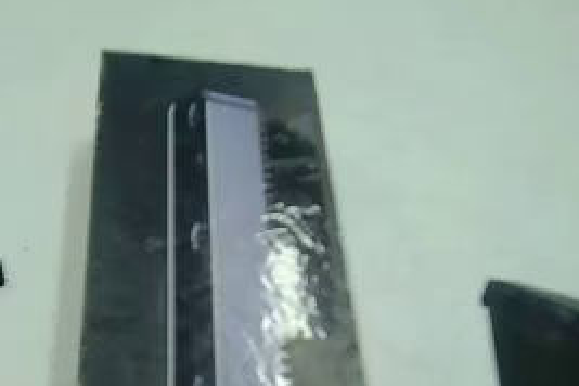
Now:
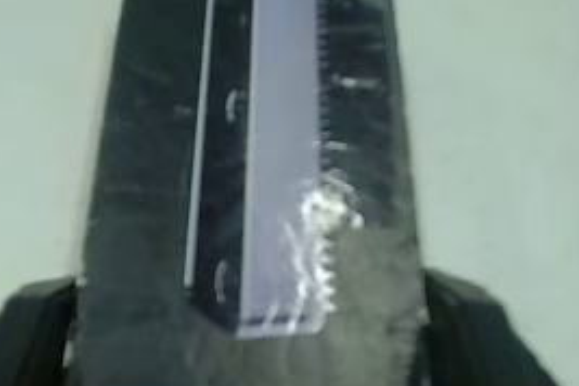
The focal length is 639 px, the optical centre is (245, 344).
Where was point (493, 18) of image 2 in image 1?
[462, 138]
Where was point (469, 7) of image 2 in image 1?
[442, 127]
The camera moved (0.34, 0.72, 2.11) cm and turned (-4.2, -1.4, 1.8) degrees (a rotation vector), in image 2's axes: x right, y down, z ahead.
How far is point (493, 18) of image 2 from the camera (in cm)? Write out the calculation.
In image 1: (462, 138)
Lens distortion: small
Corrected for the turn = (462, 138) rotated by (4.2, 1.4, -1.8) degrees = (478, 76)
Shift in y = 76 - 18 = 58 px
Pixels from centre = 76 - 344 = -268 px
Depth = (focal length * move down - pixels from centre * move ahead) / shift = (639 * 0.72 - (-268) * 2.11) / 58 = (460.08 - (-565.48)) / 58 = 1025.56 / 58 = 17.7 cm
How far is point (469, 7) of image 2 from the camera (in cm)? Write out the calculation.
In image 1: (442, 127)
Lens distortion: small
Corrected for the turn = (442, 127) rotated by (4.2, 1.4, -1.8) degrees = (457, 65)
Shift in y = 65 - 7 = 58 px
Pixels from centre = 65 - 344 = -279 px
Depth = (focal length * move down - pixels from centre * move ahead) / shift = (639 * 0.72 - (-279) * 2.11) / 58 = (460.08 - (-588.69)) / 58 = 1048.77 / 58 = 18.1 cm
